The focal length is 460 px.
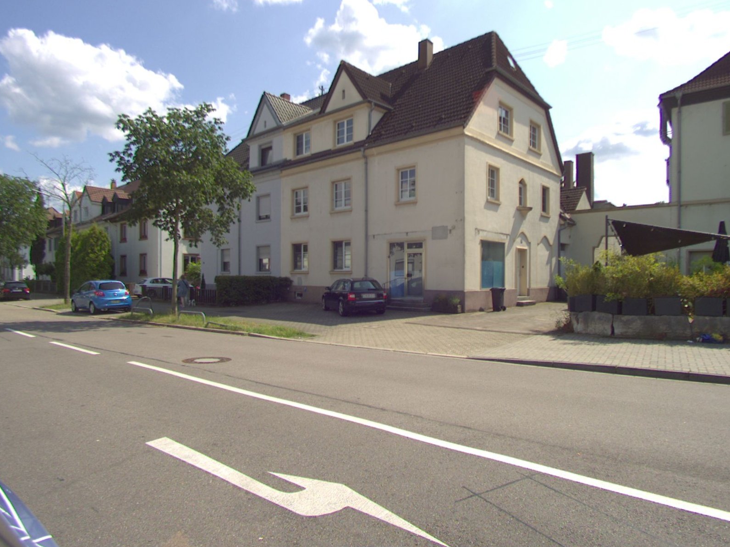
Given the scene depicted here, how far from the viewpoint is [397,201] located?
2033 cm

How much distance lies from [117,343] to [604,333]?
1188cm

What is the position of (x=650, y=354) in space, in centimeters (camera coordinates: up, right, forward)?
(-148, 535, 852)

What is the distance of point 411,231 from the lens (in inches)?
777

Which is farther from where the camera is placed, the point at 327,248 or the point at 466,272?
the point at 327,248

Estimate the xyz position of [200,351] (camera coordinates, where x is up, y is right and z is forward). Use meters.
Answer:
(-1.60, -3.46, 9.62)

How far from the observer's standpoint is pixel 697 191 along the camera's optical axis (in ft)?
75.2

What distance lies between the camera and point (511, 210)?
2109cm

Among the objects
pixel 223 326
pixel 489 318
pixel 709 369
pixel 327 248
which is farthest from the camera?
pixel 327 248

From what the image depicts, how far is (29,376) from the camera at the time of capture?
705 cm

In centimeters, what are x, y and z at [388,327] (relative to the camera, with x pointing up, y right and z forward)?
(-166, 74, 1431)

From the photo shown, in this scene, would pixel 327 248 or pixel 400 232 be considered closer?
pixel 400 232

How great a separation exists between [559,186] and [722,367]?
20136 mm

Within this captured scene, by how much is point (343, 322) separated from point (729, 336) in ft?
34.2

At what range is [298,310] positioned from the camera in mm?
20853

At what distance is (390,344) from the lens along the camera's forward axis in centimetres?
1117

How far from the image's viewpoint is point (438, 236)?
18792 millimetres

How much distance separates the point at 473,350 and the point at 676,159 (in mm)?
20465

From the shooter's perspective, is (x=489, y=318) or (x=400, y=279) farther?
(x=400, y=279)

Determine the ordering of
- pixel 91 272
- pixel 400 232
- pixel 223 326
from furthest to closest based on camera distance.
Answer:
pixel 91 272
pixel 400 232
pixel 223 326

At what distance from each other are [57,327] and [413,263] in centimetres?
1510

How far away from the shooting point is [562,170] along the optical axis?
2566 cm

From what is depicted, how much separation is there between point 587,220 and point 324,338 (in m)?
20.3
